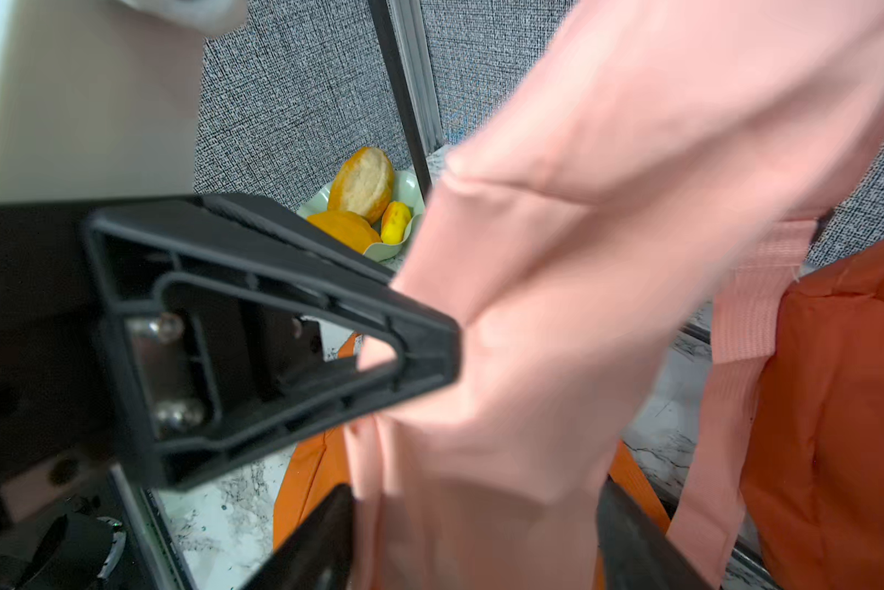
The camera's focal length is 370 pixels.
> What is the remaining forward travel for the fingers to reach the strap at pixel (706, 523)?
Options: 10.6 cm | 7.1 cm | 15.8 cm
10.6 cm
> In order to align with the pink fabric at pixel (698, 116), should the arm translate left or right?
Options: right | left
right
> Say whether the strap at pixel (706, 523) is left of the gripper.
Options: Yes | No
No
